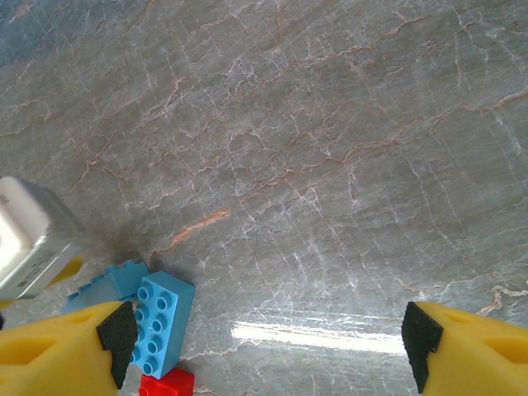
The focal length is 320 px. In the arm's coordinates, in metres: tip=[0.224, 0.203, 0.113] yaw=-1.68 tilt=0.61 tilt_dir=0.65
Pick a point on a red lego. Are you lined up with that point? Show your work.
Red lego: at (176, 383)
Spot straight below the gripper: (343, 252)
Offset right in the picture ≈ -0.109 m
Offset up in the picture ≈ -0.097 m
Picture right, in the arm's axes = (cos(yaw), sin(yaw)) = (cos(-1.68), sin(-1.68)) = (-0.109, -0.994)
Picture up, in the arm's axes = (-sin(yaw), cos(yaw)) = (0.994, -0.109)
Move = offset right × picture right + offset up × picture up = -0.109 × (-0.109, -0.994) + (-0.097) × (0.994, -0.109) = (-0.085, 0.119) m
Goal = tip + move = (0.224, 0.203) + (-0.085, 0.119) = (0.139, 0.322) m
Distance to move = √((-0.085)² + 0.119²) = 0.146 m
Lined up (within 0.02 m)? 0.146 ≥ 0.02, so no
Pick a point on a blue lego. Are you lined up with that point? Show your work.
Blue lego: at (162, 313)
Spot straight below the gripper: (343, 252)
Offset right in the picture ≈ -0.115 m
Offset up in the picture ≈ -0.047 m
Picture right, in the arm's axes = (cos(yaw), sin(yaw)) = (cos(-1.68), sin(-1.68)) = (-0.109, -0.994)
Picture up, in the arm's axes = (-sin(yaw), cos(yaw)) = (0.994, -0.109)
Move = offset right × picture right + offset up × picture up = -0.115 × (-0.109, -0.994) + (-0.047) × (0.994, -0.109) = (-0.034, 0.119) m
Goal = tip + move = (0.224, 0.203) + (-0.034, 0.119) = (0.190, 0.322) m
Distance to move = √((-0.034)² + 0.119²) = 0.124 m
Lined up (within 0.02 m)? 0.124 ≥ 0.02, so no
